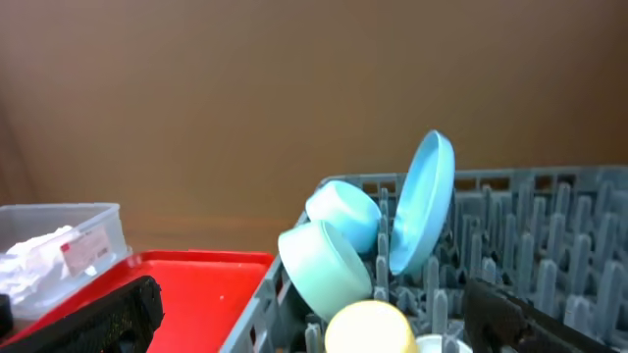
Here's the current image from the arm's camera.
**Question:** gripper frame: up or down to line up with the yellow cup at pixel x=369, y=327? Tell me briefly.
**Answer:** Move down.

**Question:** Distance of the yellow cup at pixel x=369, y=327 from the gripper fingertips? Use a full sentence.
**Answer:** The fingertips are 0.137 m from the yellow cup at pixel x=369, y=327.

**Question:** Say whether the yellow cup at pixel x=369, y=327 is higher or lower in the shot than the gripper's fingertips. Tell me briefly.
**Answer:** In the shot, the yellow cup at pixel x=369, y=327 appears lower than the gripper's fingertips.

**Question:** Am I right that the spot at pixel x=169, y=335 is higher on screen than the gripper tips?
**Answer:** No.

